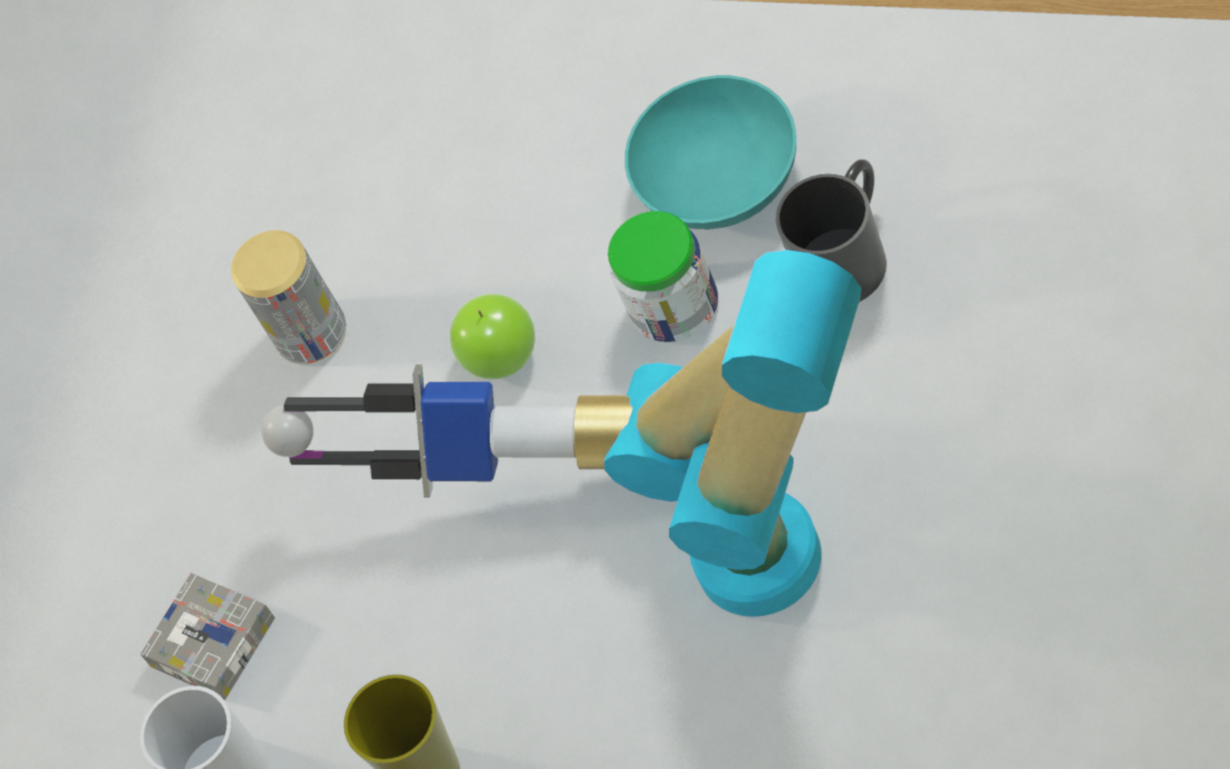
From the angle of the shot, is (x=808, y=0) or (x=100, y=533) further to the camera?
(x=808, y=0)

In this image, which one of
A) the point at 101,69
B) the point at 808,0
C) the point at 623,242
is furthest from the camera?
the point at 808,0

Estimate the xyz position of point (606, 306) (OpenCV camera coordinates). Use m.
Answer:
(-0.007, -0.067, 2.857)

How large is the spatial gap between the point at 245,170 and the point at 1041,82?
2.361 feet

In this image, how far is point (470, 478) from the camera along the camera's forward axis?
2.734 metres

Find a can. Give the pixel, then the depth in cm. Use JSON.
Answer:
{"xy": [288, 297], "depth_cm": 280.9}

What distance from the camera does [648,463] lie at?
2.674m

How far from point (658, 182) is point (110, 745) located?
2.190 ft

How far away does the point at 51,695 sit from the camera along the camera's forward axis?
2797 millimetres

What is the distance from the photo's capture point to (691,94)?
9.504 ft

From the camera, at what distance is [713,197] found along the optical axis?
9.454ft

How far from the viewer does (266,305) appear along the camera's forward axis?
2813 millimetres

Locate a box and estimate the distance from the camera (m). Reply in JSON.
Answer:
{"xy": [208, 635], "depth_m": 2.758}

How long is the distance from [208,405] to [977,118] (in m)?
0.709

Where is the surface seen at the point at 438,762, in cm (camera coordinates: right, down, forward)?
(-13.8, 29.5, 261.2)

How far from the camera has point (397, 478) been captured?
2.749 metres

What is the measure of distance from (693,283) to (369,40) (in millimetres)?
476

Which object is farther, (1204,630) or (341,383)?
(341,383)

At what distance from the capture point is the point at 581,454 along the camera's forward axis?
8.852ft
